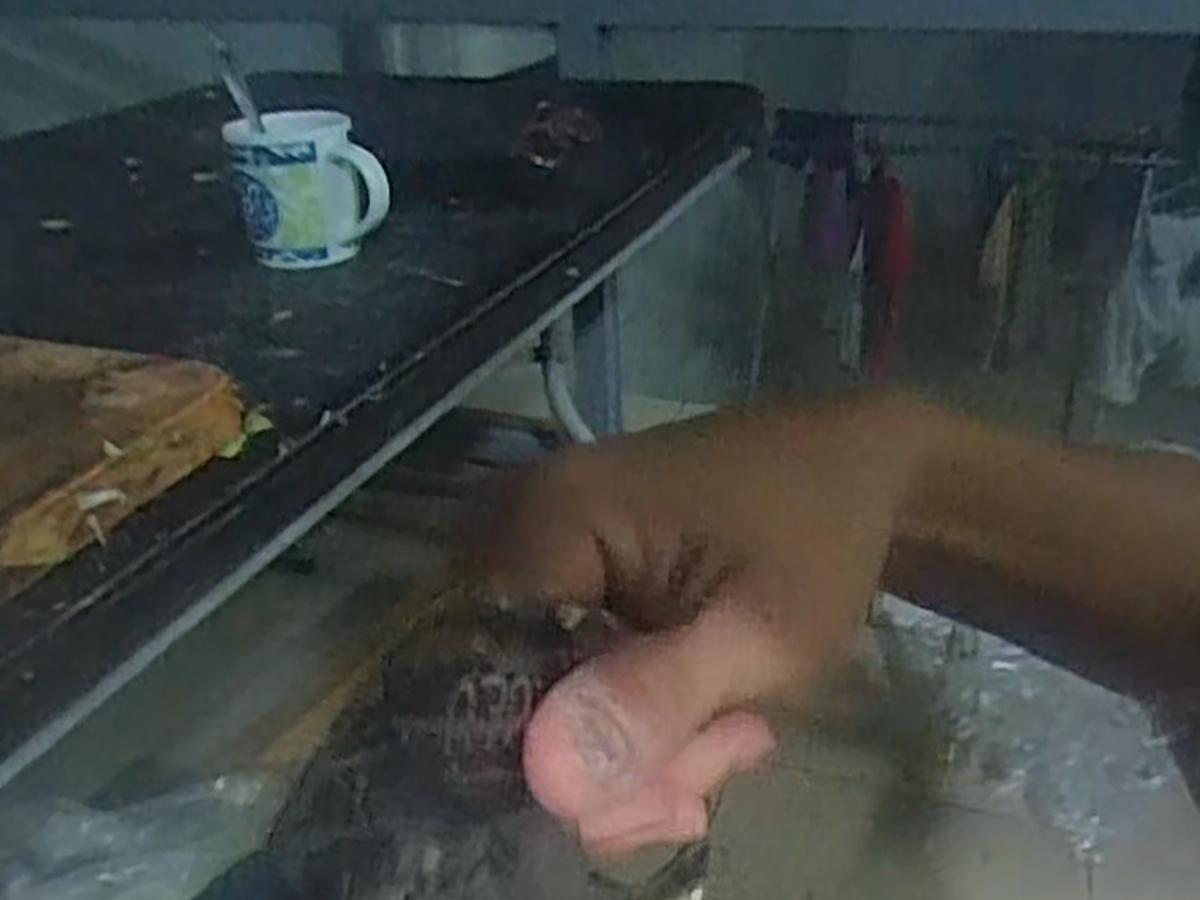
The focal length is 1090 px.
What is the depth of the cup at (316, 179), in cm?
74.9
